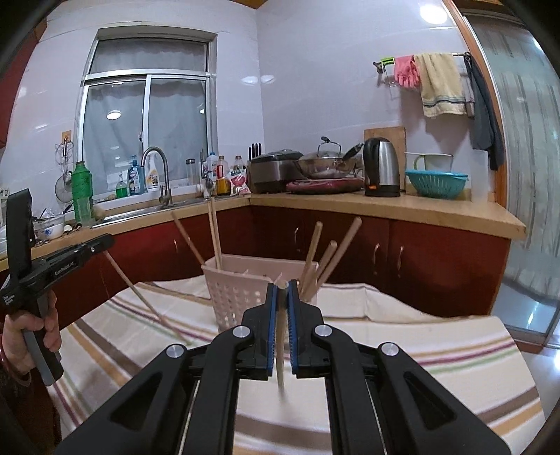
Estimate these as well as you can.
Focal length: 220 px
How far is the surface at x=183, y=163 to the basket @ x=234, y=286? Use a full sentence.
The 3D distance between the surface at x=183, y=163 and the basket @ x=234, y=286 comes to 1488 millimeters.
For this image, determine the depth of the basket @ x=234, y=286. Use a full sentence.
The distance between the lens and the basket @ x=234, y=286 is 310 millimeters.
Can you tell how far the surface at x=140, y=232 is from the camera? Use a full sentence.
The z-distance from the camera to the surface at x=140, y=232 is 724 millimeters.
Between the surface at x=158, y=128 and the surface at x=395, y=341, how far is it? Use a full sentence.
Measured in 3D, the distance from the surface at x=395, y=341 to the surface at x=158, y=128 is 1801 millimeters.
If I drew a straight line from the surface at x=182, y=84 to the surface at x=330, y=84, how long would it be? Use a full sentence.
The surface at x=330, y=84 lies at a distance from the surface at x=182, y=84 of about 1190 millimeters.
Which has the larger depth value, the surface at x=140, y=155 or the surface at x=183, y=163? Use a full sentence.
From the camera's viewpoint, the farther of the surface at x=140, y=155 and the surface at x=183, y=163 is the surface at x=183, y=163.
